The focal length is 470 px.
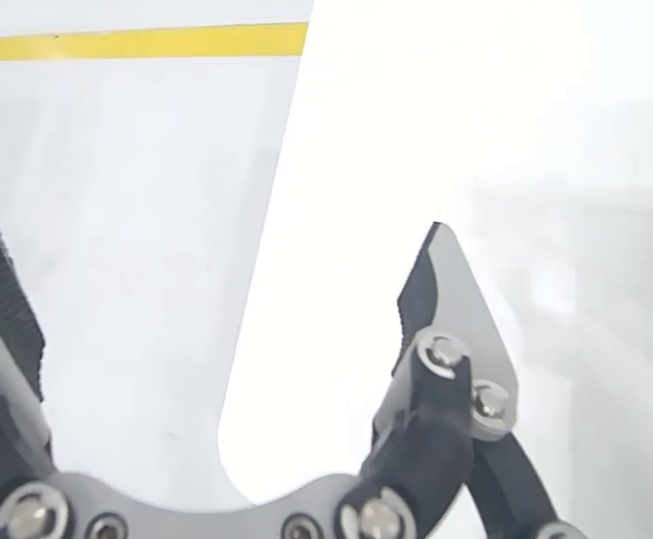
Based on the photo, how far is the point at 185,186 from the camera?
112.0 cm

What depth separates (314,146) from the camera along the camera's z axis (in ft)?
1.43

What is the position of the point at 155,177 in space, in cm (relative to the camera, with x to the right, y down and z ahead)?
(-43.8, -23.7, 113.2)

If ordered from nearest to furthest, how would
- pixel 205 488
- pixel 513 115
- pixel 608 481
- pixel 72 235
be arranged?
pixel 608 481, pixel 513 115, pixel 205 488, pixel 72 235

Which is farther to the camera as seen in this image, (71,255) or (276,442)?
(71,255)

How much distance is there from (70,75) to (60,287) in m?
0.67

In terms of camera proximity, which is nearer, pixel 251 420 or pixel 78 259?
pixel 251 420

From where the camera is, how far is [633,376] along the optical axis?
1.230 ft

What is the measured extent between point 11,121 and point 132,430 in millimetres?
1011

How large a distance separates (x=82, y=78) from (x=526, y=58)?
49.58 inches

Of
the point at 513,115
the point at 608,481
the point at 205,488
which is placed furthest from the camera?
the point at 205,488

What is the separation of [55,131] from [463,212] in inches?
49.06

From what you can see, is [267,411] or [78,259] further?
[78,259]

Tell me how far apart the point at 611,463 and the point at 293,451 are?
0.22 m

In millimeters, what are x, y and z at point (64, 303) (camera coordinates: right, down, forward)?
(-667, 99, 1094)

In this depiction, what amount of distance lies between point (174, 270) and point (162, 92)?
1.682 feet

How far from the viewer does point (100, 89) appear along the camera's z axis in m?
1.20

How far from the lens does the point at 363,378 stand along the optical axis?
395mm

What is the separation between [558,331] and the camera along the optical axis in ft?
1.26

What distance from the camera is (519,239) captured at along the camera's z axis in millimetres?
400

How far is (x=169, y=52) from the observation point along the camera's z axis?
1200 millimetres

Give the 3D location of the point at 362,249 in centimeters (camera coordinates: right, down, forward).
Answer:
(3.0, -1.7, 41.3)

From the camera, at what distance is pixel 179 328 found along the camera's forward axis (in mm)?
1055
